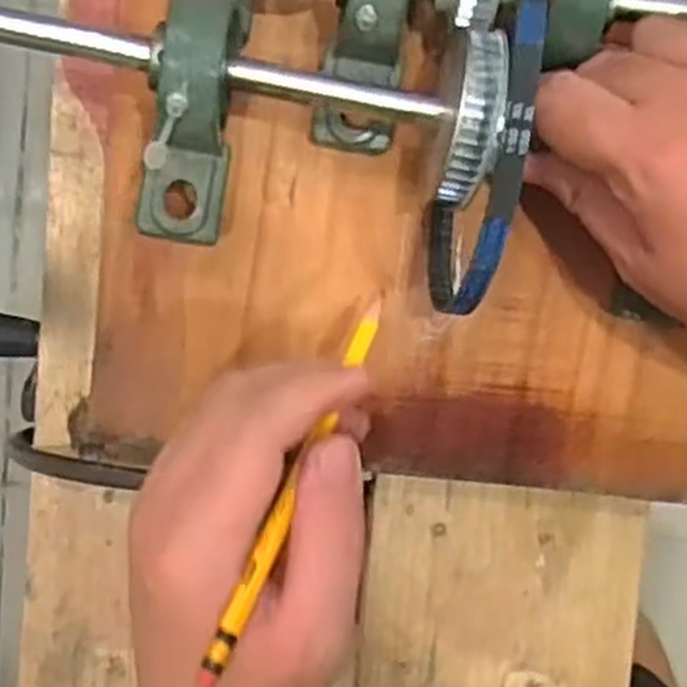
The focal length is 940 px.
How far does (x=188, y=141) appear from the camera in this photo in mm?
342

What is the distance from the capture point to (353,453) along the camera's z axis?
32.2cm

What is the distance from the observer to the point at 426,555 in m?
0.440

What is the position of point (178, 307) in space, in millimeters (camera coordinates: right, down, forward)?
(-70, -15, 401)

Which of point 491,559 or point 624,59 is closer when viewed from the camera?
point 624,59

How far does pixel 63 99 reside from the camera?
1.372 feet

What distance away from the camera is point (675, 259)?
0.320m

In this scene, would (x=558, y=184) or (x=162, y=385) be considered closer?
(x=558, y=184)

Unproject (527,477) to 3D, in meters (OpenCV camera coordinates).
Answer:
(0.080, 0.059, 0.414)

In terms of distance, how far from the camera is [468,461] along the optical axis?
16.19 inches

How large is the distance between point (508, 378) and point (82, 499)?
0.658 feet

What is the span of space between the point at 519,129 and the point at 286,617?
0.575 feet

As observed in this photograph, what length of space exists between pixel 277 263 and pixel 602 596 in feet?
0.723

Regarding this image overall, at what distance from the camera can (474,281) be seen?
0.332m

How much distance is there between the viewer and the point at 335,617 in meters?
0.304

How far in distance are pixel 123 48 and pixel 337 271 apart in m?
0.123

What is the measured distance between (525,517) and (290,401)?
17.9 centimetres

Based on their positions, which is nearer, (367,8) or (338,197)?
(367,8)

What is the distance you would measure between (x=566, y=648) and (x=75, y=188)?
31.3 centimetres

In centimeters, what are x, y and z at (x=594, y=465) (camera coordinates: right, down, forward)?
(10.9, 5.3, 41.1)

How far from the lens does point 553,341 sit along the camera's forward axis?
40.7 cm

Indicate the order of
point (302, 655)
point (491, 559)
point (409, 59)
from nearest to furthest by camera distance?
point (302, 655) → point (409, 59) → point (491, 559)

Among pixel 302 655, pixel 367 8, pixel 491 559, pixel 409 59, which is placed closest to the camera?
pixel 302 655
